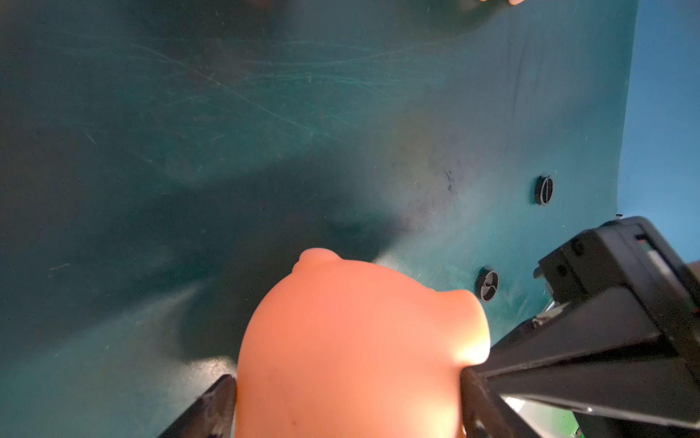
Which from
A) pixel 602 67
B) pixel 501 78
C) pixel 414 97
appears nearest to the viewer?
pixel 414 97

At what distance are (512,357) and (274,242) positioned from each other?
133 millimetres

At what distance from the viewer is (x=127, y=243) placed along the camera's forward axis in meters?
0.11

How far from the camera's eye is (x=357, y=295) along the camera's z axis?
3.37 inches

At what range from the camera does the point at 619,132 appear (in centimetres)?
42.1

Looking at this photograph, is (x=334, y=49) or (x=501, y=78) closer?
(x=334, y=49)

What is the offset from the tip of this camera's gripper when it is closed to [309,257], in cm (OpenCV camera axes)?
(-1.6, -3.9, 1.0)

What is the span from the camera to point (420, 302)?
8.9 centimetres

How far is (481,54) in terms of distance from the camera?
20.3 centimetres

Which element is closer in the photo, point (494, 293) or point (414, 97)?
point (414, 97)

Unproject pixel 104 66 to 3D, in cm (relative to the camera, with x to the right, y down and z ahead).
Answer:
(-9.3, -5.9, 9.4)

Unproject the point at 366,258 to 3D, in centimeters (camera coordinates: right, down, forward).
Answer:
(1.5, 2.0, 18.0)

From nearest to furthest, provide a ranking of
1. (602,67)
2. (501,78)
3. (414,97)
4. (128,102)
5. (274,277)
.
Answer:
(128,102) → (274,277) → (414,97) → (501,78) → (602,67)

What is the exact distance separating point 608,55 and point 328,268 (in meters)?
0.50

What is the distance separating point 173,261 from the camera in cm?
11.7

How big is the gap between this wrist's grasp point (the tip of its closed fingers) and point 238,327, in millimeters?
76

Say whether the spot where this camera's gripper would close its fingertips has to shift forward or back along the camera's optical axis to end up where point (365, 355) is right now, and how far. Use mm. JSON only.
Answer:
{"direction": "back", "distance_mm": 18}

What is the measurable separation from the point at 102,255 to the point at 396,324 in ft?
0.41

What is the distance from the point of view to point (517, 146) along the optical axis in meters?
0.26

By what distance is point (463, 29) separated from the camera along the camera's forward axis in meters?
0.19

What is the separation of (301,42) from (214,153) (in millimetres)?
71

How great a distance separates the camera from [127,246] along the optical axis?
10.7 cm

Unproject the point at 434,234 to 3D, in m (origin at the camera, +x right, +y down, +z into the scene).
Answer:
(0.076, 0.004, 0.214)

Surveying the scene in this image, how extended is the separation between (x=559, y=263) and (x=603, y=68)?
36.8cm

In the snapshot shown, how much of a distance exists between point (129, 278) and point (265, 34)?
4.88 inches

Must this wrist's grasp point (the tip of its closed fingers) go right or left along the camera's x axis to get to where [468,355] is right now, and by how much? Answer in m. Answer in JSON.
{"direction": "right", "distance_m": 0.042}
